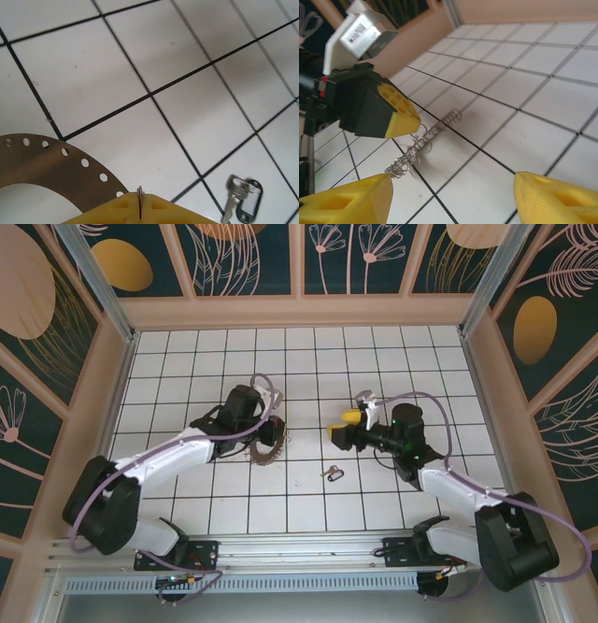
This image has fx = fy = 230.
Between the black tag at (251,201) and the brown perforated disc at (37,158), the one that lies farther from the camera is the black tag.
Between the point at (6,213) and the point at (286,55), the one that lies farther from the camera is the point at (286,55).
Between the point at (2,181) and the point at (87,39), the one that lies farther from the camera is the point at (87,39).
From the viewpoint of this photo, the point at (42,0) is 227 millimetres away.
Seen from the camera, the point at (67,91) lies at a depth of 210 millimetres.
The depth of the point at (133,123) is 226 millimetres.
